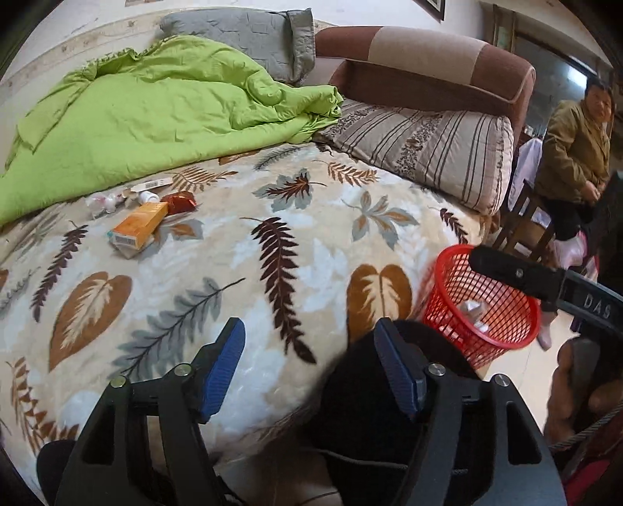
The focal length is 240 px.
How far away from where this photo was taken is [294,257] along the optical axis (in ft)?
1.01

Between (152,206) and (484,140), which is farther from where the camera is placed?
(484,140)

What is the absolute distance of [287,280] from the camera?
279mm

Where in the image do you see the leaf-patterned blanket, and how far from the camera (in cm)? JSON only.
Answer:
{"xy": [311, 249], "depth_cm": 32.5}

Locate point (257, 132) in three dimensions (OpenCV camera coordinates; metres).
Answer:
(-0.153, -0.364, 0.606)

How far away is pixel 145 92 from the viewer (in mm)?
465

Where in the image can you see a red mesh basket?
[451, 295]

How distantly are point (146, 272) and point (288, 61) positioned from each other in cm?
99.4

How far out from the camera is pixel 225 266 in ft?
0.93

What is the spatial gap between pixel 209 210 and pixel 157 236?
0.338ft

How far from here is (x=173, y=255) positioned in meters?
0.29

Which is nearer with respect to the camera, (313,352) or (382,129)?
(313,352)

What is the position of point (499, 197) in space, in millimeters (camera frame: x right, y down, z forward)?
(467, -152, 440)

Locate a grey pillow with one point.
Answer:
(249,35)

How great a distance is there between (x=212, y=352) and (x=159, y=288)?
211mm

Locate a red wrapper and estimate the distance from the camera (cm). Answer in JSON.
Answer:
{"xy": [179, 201], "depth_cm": 35.8}

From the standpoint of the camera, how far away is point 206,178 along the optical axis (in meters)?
0.47

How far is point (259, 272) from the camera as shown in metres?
0.28

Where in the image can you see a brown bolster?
[428, 58]

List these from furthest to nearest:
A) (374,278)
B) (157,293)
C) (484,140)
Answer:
(484,140)
(374,278)
(157,293)

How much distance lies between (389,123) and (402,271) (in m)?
0.58

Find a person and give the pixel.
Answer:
[576, 155]

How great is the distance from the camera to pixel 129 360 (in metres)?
0.17
